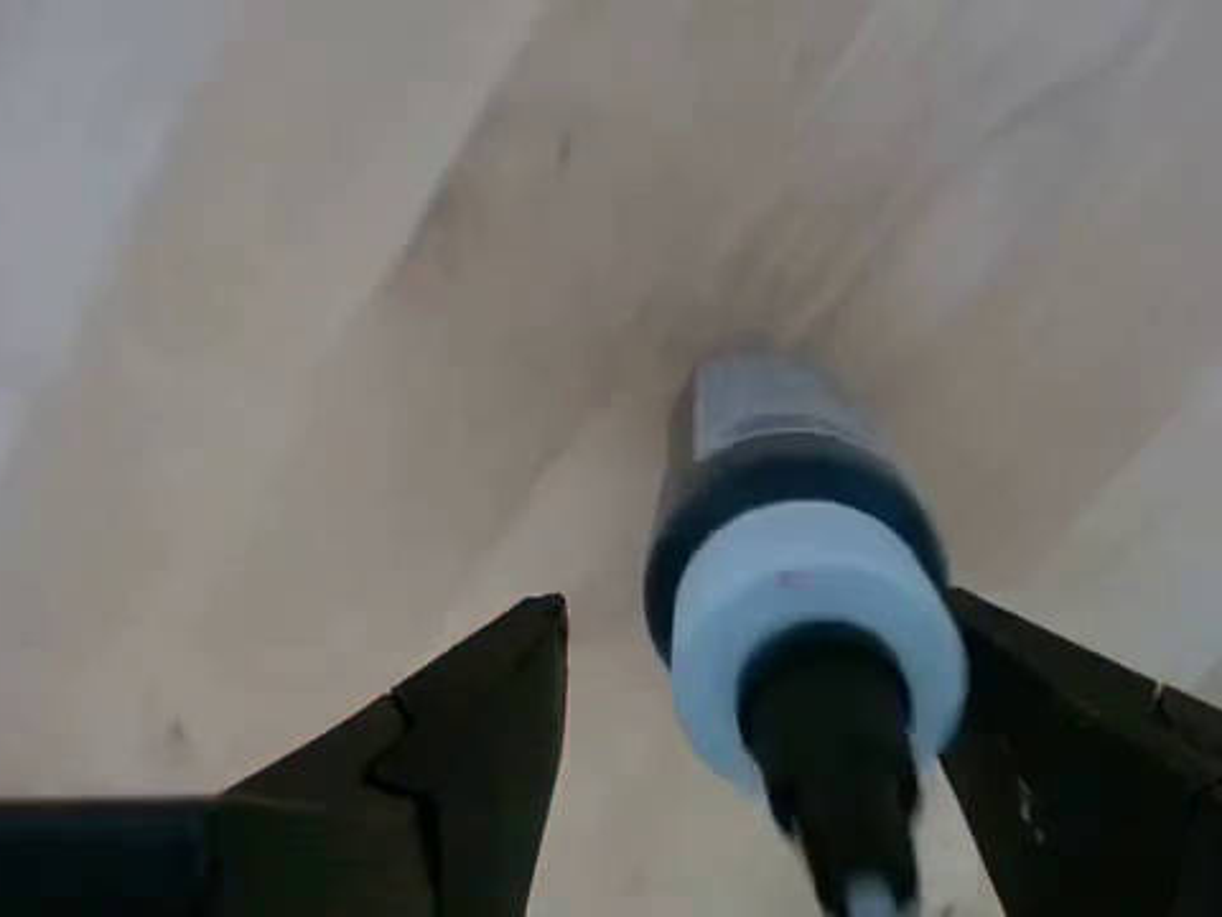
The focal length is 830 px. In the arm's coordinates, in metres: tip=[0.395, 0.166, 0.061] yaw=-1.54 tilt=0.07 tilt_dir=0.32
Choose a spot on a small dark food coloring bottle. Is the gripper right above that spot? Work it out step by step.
Small dark food coloring bottle: pixel (793, 551)
Where the gripper would land: (735, 611)
Error right in the image ≈ 0.004 m
Error up in the image ≈ 0.020 m
Image right, in the arm's axes = (cos(yaw), sin(yaw)) = (cos(-1.54), sin(-1.54)) = (0.031, -1.000)
Image up, in the arm's axes = (-sin(yaw), cos(yaw)) = (1.000, 0.031)
Move = error right * image right + error up * image up = 0.004 * (0.031, -1.000) + 0.020 * (1.000, 0.031) = (0.020, -0.003) m
Target = tip + move = (0.395, 0.166) + (0.020, -0.003) = (0.415, 0.163) m
Length of the move = sqrt(0.020^2 + (-0.003)^2) = 0.02022 m
Lined up (within 0.02 m)? 0.02022 >= 0.02, so no
